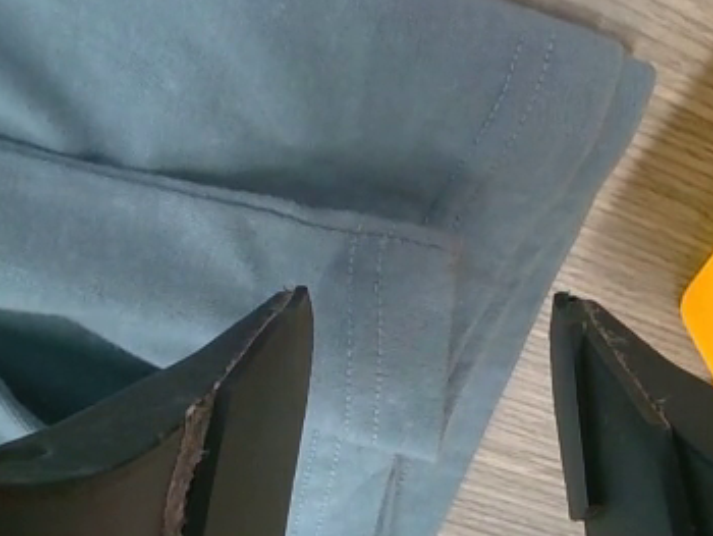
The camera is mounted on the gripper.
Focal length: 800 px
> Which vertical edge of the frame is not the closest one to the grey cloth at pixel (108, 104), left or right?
right
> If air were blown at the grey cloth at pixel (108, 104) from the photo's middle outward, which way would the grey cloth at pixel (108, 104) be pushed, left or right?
left
